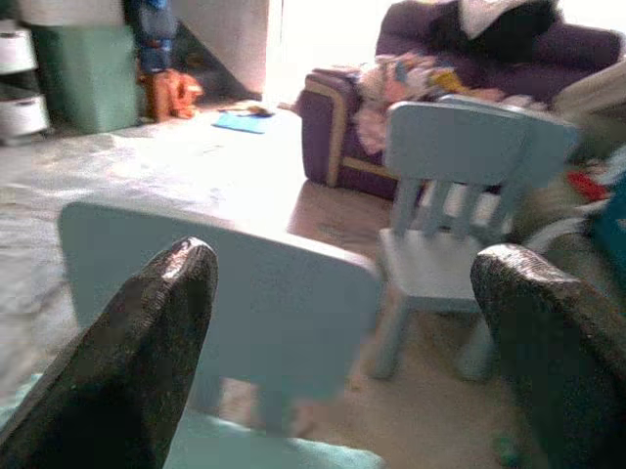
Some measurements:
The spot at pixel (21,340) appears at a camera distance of 1.060 m.
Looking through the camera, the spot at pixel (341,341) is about 0.456 m away.
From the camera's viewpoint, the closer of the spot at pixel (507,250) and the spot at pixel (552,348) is the spot at pixel (552,348).
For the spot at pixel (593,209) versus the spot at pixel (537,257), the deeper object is the spot at pixel (593,209).
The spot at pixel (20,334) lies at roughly 1.078 m from the camera.
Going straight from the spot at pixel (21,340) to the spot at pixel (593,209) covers 1.515 m.
